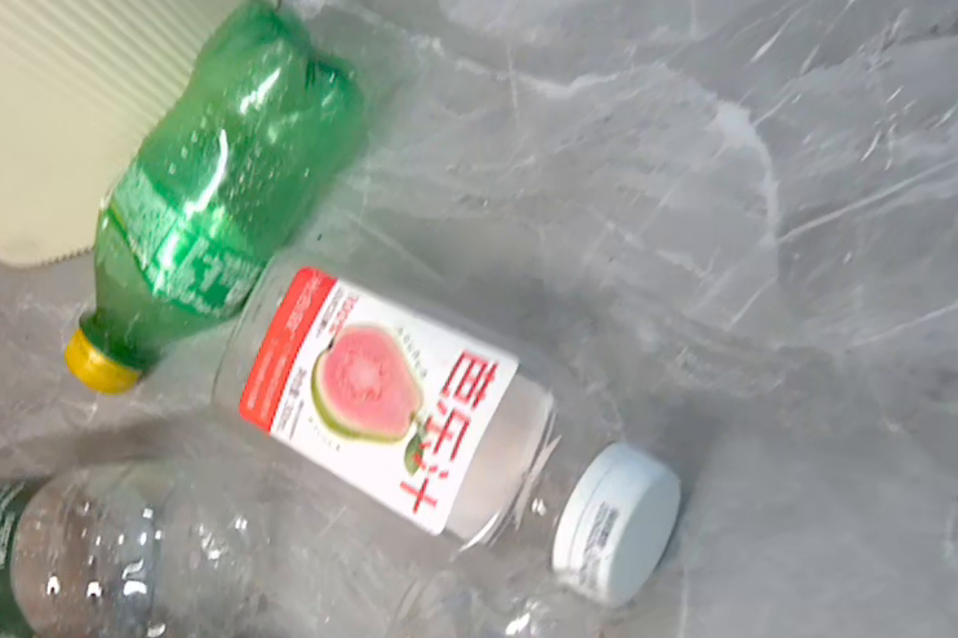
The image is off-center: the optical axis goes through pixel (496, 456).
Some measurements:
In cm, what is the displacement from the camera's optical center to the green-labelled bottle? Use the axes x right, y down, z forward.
(-8.0, -10.3, 31.1)
